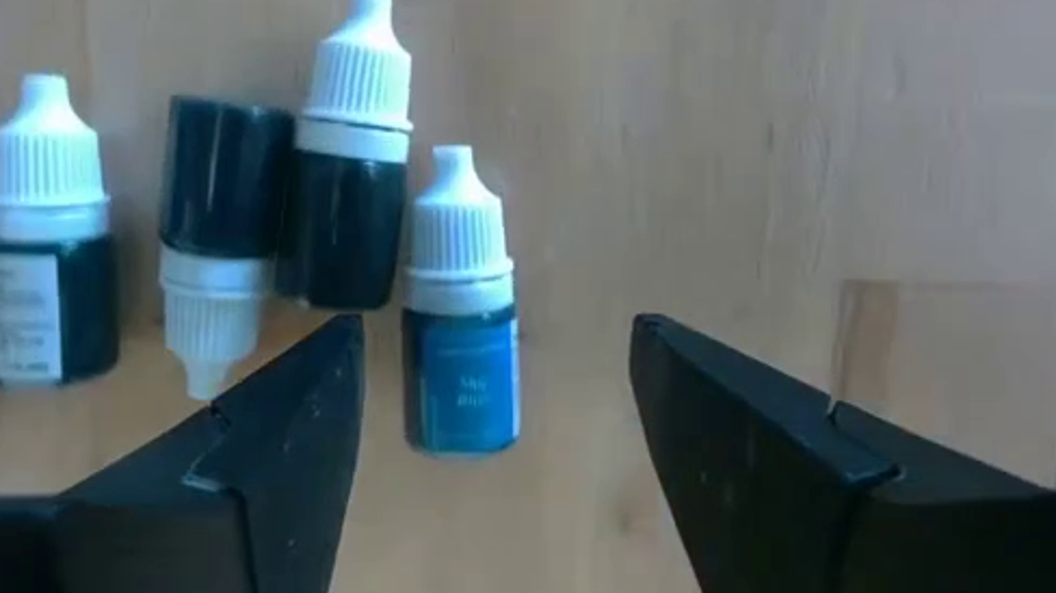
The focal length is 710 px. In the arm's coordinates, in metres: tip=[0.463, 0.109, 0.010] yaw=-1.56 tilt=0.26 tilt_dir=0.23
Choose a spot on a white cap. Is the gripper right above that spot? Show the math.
White cap: pixel (48, 200)
Spot straight below the gripper: (515, 354)
Error right in the picture ≈ -0.069 m
Error up in the picture ≈ 0.024 m
Picture right, in the arm's axes = (cos(yaw), sin(yaw)) = (cos(-1.56), sin(-1.56)) = (0.011, -1.000)
Picture up, in the arm's axes = (-sin(yaw), cos(yaw)) = (1.000, 0.011)
Move = error right · picture right + error up · picture up = -0.069 · (0.011, -1.000) + 0.024 · (1.000, 0.011) = (0.023, 0.069) m
Target = tip + move = (0.463, 0.109) + (0.023, 0.069) = (0.486, 0.178) m
Distance to move = √(0.023² + 0.069²) = 0.073 m
Lined up (within 0.02 m)? 0.073 ≥ 0.02, so no
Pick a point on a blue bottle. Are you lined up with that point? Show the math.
Blue bottle: pixel (462, 384)
Spot straight below the gripper: (515, 354)
Error right in the picture ≈ -0.008 m
Error up in the picture ≈ -0.004 m
Picture right, in the arm's axes = (cos(yaw), sin(yaw)) = (cos(-1.56), sin(-1.56)) = (0.011, -1.000)
Picture up, in the arm's axes = (-sin(yaw), cos(yaw)) = (1.000, 0.011)
Move = error right · picture right + error up · picture up = -0.008 · (0.011, -1.000) + (-0.004) · (1.000, 0.011) = (-0.004, 0.008) m
Target = tip + move = (0.463, 0.109) + (-0.004, 0.008) = (0.459, 0.117) m
Distance to move = √((-0.004)² + 0.008²) = 0.009 m
Lined up (within 0.02 m)? 0.009 < 0.02, so yes
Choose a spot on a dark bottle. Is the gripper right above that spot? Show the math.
Dark bottle: pixel (347, 189)
Spot straight below the gripper: (515, 354)
Error right in the picture ≈ -0.025 m
Error up in the picture ≈ 0.025 m
Picture right, in the arm's axes = (cos(yaw), sin(yaw)) = (cos(-1.56), sin(-1.56)) = (0.011, -1.000)
Picture up, in the arm's axes = (-sin(yaw), cos(yaw)) = (1.000, 0.011)
Move = error right · picture right + error up · picture up = -0.025 · (0.011, -1.000) + 0.025 · (1.000, 0.011) = (0.025, 0.025) m
Target = tip + move = (0.463, 0.109) + (0.025, 0.025) = (0.488, 0.134) m
Distance to move = √(0.025² + 0.025²) = 0.035 m
Lined up (within 0.02 m)? 0.035 ≥ 0.02, so no
